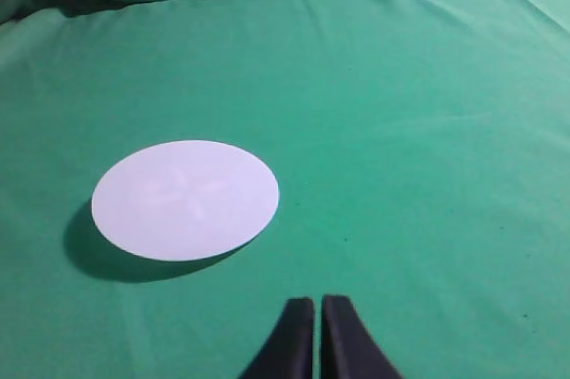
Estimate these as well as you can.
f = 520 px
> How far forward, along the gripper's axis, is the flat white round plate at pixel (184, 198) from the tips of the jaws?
The flat white round plate at pixel (184, 198): 21.8cm.
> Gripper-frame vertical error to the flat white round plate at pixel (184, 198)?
Move the gripper 5.0cm down.
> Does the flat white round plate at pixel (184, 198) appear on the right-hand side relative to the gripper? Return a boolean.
false
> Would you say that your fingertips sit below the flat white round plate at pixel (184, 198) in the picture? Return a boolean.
True.
